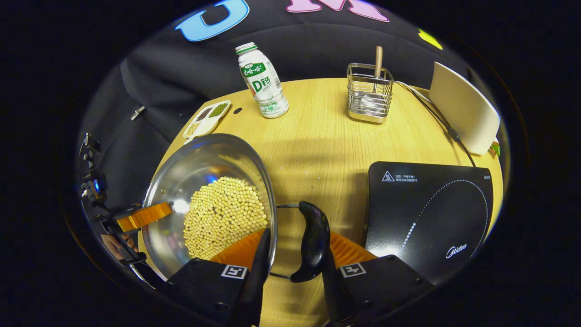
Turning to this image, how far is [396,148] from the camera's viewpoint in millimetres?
196

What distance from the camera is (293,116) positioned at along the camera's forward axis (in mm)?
310

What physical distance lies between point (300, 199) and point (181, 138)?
1.754ft

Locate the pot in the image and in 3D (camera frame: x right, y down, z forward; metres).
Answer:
[204,163], at (-0.153, -0.007, 0.224)

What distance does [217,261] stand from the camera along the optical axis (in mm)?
72

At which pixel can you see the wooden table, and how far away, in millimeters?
(317, 136), 255 millimeters

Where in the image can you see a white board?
[463, 109]

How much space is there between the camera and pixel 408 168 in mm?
127

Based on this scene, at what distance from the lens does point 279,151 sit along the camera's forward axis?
0.26m

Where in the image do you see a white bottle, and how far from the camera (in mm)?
[263, 81], 227 mm

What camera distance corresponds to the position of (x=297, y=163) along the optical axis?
0.23 meters

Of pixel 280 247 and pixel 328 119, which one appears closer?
pixel 280 247

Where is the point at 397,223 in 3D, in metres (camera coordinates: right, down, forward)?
(0.102, 0.061, 0.103)

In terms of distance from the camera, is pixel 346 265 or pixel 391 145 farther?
pixel 391 145

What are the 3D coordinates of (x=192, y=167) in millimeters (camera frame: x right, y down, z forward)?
(-181, 1, 224)

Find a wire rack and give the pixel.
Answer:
(369, 93)

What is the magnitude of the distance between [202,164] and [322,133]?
0.23 meters

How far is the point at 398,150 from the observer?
0.19 m

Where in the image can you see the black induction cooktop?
(430,213)

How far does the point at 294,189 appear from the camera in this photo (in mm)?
209

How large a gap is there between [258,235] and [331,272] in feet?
0.27

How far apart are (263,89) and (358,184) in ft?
0.82

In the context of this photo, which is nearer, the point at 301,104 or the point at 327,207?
the point at 327,207
